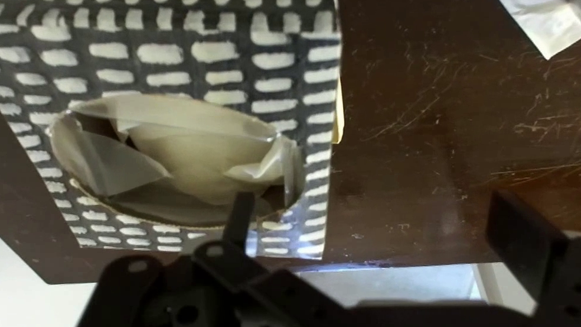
Point [131, 300] to the checkered box at [166, 63], how far, in millimeters? Leave out the unit.
Answer:
63
Is the checkered box at [166, 63] nearer to the camera than point [301, 236], or the other way round?
Answer:
checkered box at [166, 63]
Which object, point [196, 80] or point [131, 300], has more distance to the camera?
Answer:
point [196, 80]
Give me the range from the camera to point [394, 116]. In millimeters, please. Leave out the unit.
Answer:
354
